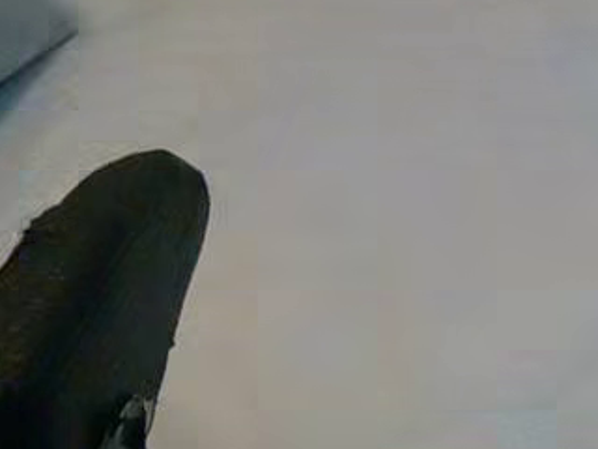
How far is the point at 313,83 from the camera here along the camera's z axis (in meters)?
0.500

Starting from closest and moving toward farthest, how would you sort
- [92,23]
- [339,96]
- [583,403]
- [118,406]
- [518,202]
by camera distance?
[118,406] < [583,403] < [518,202] < [339,96] < [92,23]

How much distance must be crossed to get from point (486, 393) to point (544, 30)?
0.973ft

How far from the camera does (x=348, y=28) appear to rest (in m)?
0.551

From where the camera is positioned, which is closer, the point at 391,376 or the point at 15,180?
the point at 391,376

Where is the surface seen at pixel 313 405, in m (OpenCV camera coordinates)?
(0.007, 0.074, 0.327)

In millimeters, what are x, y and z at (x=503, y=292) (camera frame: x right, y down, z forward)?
(93, 31, 348)

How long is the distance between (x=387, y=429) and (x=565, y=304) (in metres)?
0.097

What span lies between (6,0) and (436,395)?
396 mm

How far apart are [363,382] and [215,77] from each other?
0.881ft

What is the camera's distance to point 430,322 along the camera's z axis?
0.343 m

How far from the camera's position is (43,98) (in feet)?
1.752

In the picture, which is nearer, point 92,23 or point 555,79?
point 555,79

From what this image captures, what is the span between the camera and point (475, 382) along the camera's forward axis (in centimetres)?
32.0

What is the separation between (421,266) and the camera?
36.8 centimetres

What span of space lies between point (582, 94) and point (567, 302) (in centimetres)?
16.6

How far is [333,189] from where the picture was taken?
0.417 m

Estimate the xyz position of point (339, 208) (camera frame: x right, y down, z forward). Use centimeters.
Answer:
(2.1, -0.8, 40.5)

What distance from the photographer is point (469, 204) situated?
0.392 metres

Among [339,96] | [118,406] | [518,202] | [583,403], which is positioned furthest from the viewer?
[339,96]

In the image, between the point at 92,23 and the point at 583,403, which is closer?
the point at 583,403

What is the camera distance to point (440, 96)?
46.8cm

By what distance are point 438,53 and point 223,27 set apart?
171 mm
